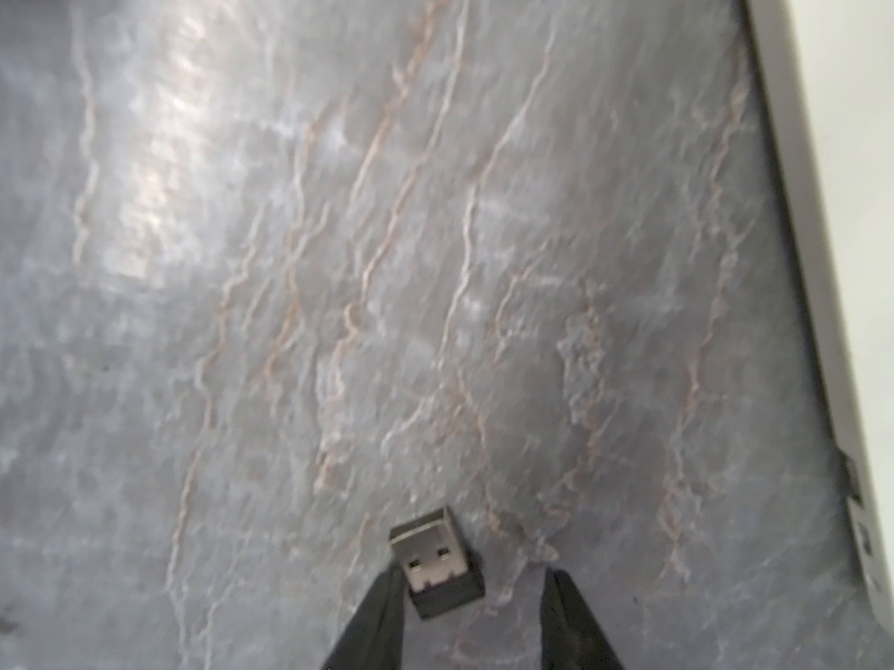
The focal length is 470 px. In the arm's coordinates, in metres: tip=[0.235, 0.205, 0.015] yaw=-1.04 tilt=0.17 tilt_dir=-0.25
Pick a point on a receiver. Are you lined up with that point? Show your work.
Receiver: at (435, 563)
Going straight down, the gripper lands at: (469, 592)
Error right in the image ≈ -0.007 m
Error up in the image ≈ 0.008 m
Image right, in the arm's axes = (cos(yaw), sin(yaw)) = (cos(-1.04), sin(-1.04)) = (0.506, -0.862)
Image up, in the arm's axes = (-sin(yaw), cos(yaw)) = (0.862, 0.506)
Move = error right × image right + error up × image up = -0.007 × (0.506, -0.862) + 0.008 × (0.862, 0.506) = (0.003, 0.010) m
New position = tip + move = (0.235, 0.205) + (0.003, 0.010) = (0.238, 0.215) m
Length of the move = √(0.003² + 0.010²) = 0.010 m
Lined up (within 0.02 m)? 0.010 < 0.02, so yes
